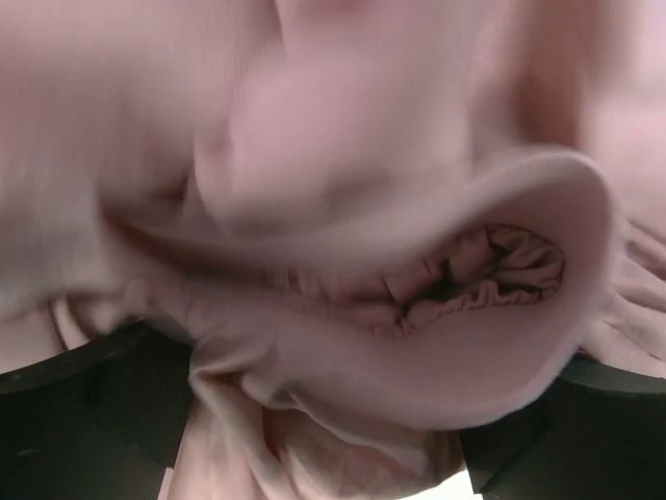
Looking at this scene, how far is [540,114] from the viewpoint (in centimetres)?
9.6

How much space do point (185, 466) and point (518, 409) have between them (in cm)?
9.2

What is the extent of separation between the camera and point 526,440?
0.081 meters

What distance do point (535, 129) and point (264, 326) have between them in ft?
0.264

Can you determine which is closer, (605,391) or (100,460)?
(605,391)

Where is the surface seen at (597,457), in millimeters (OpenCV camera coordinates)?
(40, 31, 61)

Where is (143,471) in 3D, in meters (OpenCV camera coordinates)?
(-0.048, 0.054, 0.101)

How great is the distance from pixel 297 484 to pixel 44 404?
0.064 m

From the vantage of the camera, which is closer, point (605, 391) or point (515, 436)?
point (605, 391)

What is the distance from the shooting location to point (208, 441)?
0.114 meters

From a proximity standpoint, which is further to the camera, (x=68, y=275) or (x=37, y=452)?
(x=68, y=275)

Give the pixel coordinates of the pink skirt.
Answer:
(343, 208)

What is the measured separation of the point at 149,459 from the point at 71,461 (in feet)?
0.108

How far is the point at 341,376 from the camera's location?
9.3 cm

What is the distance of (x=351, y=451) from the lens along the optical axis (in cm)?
10.5

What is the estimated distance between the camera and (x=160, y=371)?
10.9 centimetres

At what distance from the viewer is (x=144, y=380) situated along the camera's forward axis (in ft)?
0.327

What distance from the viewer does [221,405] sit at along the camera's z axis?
0.102m
